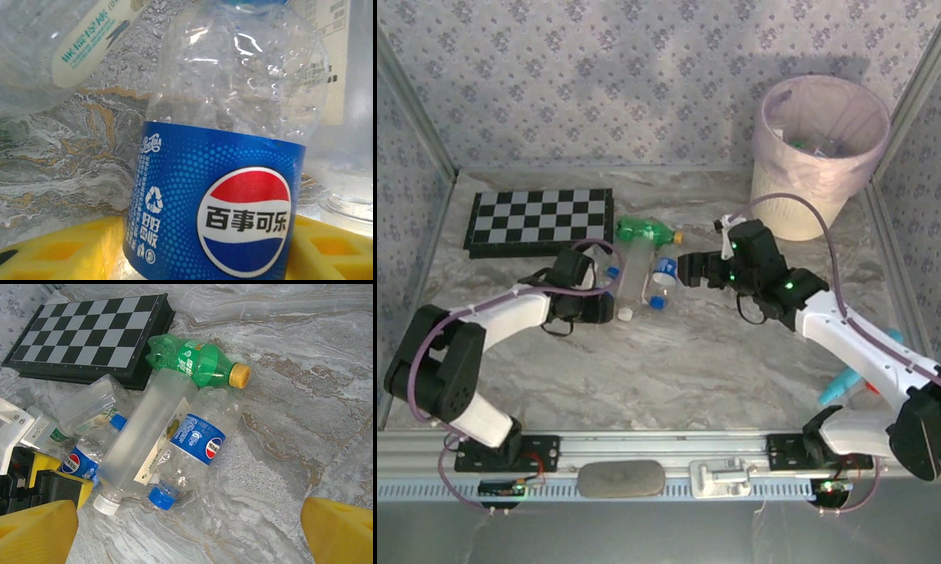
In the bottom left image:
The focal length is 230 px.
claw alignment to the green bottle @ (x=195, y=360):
right 11 millimeters, then up 20 millimeters
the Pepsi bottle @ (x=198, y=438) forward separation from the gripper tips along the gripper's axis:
156 millimeters
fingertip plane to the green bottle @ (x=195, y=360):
238 millimeters
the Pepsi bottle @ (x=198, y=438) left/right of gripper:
right
